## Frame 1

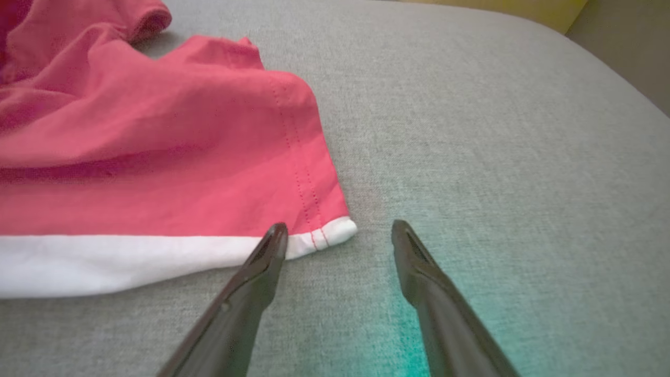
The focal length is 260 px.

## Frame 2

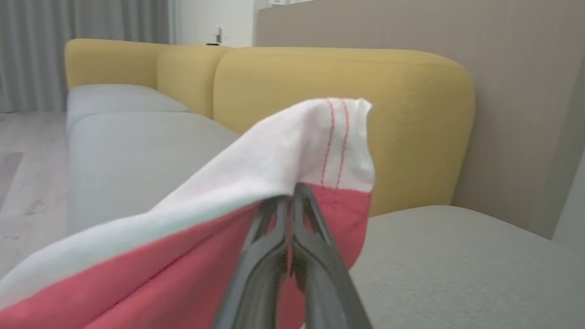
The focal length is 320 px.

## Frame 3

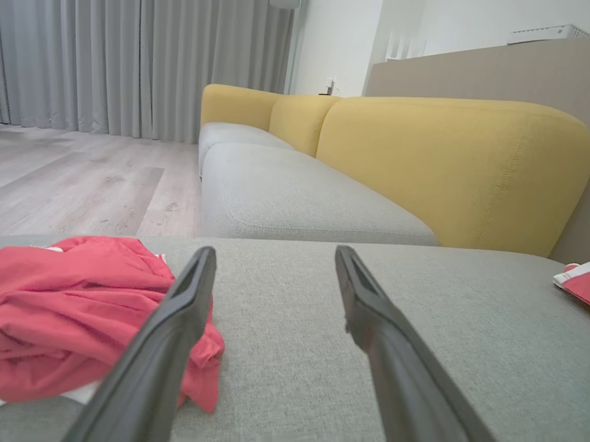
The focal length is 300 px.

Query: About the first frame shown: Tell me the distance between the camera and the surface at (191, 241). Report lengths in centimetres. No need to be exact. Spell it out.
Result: ten centimetres
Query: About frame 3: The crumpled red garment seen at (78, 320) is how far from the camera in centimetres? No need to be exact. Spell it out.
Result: sixteen centimetres
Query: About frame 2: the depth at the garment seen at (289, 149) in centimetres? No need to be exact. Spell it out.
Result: ten centimetres
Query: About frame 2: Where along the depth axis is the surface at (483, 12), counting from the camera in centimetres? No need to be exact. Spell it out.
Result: eighty-two centimetres
